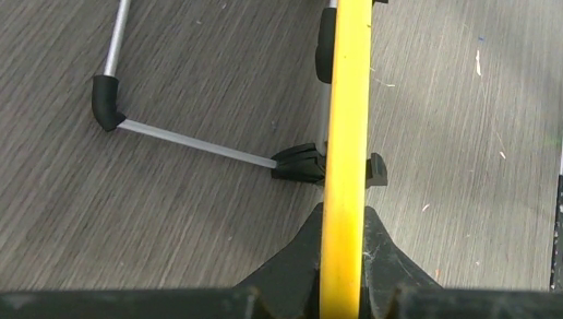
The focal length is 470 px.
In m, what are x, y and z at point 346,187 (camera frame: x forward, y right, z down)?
(0.070, 0.010, 0.004)

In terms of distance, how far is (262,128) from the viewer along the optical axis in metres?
0.28

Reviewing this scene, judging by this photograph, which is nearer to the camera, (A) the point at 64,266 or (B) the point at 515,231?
(A) the point at 64,266

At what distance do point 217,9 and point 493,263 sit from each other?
289mm

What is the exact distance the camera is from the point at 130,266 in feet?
0.75

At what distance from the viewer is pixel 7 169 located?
0.21 meters

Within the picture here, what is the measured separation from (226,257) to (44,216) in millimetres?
86

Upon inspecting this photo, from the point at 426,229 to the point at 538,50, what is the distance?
11.74 inches

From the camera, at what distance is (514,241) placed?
0.39 m

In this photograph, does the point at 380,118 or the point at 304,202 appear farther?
the point at 380,118

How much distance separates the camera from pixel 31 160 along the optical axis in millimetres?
218

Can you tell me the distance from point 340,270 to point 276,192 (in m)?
0.21

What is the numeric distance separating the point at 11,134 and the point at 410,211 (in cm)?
24.3

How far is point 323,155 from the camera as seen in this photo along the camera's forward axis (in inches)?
10.95

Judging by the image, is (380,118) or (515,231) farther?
(515,231)

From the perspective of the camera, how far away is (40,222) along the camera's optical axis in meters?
0.21

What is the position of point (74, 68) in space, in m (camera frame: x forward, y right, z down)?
(0.236, -0.096, -0.043)

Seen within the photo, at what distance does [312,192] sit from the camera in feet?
0.96

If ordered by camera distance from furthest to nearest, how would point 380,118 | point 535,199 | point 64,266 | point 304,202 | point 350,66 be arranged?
point 535,199, point 380,118, point 304,202, point 64,266, point 350,66

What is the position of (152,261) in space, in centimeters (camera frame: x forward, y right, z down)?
(23.4, -6.0, 4.8)

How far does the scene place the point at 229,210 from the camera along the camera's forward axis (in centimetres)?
26.1

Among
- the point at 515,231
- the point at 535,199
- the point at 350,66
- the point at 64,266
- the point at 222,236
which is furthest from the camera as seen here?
the point at 535,199

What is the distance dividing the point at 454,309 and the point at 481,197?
1.256 feet
